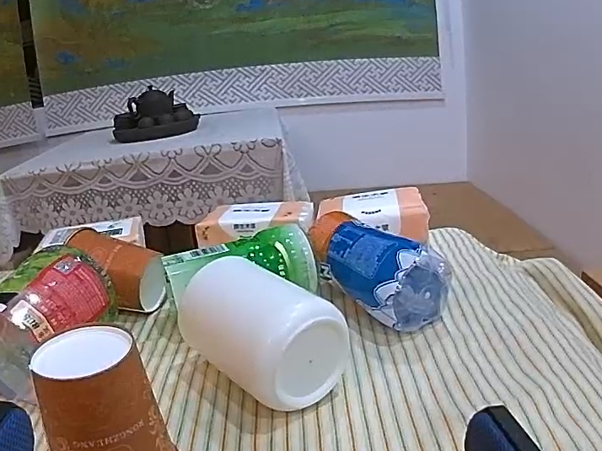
Q1. Scanning the photo from left to right, which object comes up first: the white jar or the blue bottle at (384, 280)?
A) the white jar
B) the blue bottle
A1. A

Q2. Suppose a light puff of air blows the blue bottle at (384, 280) slightly toward the camera's left. Do the blue bottle at (384, 280) and the white jar end up closer together or further apart?
A) closer together
B) further apart
A2. A

